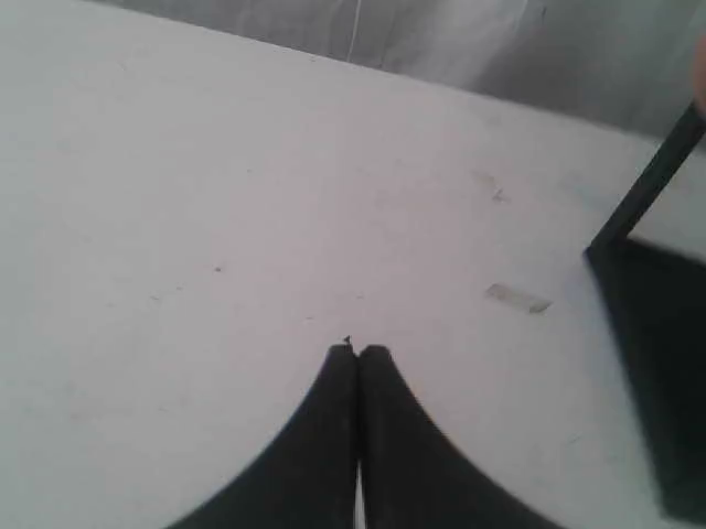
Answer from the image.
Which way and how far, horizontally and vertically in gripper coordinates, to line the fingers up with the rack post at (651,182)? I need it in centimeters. 23.1 cm right; 3.6 cm down.
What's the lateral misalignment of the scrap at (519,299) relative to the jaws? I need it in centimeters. 12.7 cm right.
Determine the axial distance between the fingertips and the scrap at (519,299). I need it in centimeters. 27.5 cm.
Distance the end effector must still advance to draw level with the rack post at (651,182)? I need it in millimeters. 314 mm.
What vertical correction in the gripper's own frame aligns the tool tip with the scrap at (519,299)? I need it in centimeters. 11.8 cm down.
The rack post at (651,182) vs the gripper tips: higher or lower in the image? Higher.
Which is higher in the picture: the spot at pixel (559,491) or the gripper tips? The gripper tips.
